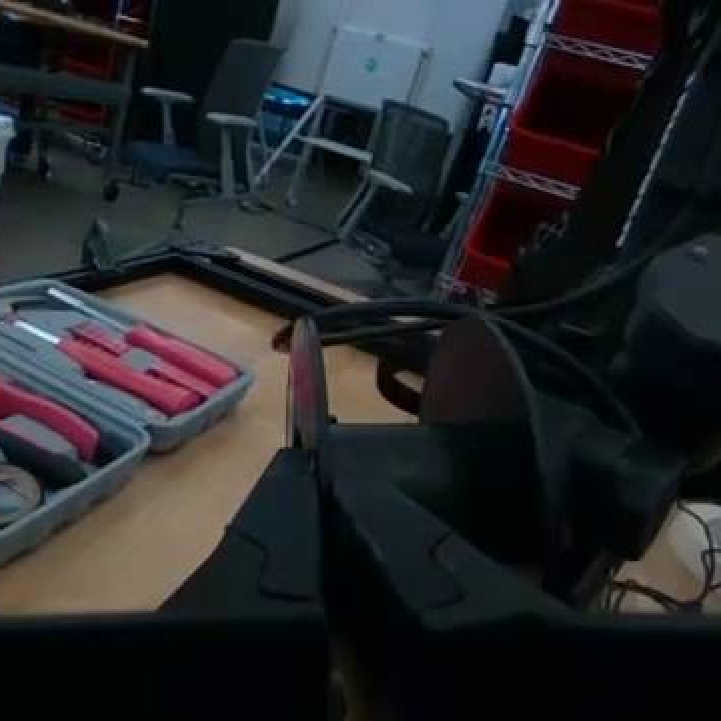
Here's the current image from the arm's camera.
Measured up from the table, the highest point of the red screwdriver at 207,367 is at 24 mm.
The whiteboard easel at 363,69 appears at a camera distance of 4584 mm.
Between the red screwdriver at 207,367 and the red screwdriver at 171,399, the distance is 60 mm.
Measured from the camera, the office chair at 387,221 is 3162 mm away.
